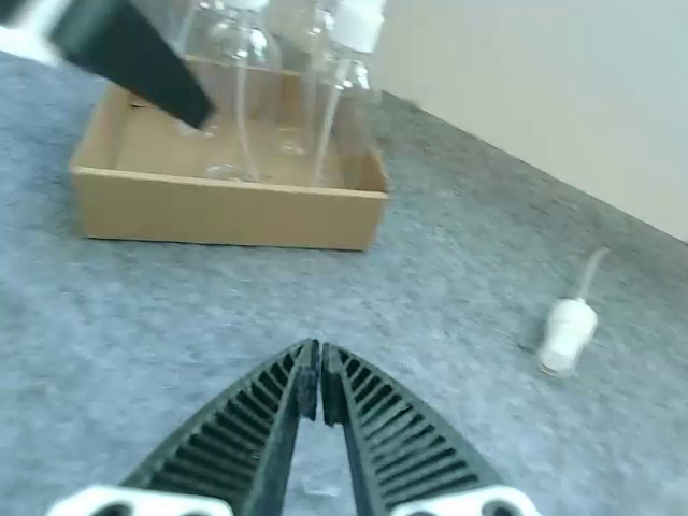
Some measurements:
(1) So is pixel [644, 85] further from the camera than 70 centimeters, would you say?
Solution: Nope
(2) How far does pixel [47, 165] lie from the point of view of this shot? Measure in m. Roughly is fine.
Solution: 0.28 meters
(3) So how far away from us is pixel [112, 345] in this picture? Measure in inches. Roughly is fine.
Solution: 8 inches
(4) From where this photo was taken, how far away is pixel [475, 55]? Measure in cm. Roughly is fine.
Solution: 41 centimeters
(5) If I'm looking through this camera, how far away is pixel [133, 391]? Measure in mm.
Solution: 191 millimeters
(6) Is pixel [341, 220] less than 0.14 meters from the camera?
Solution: Nope
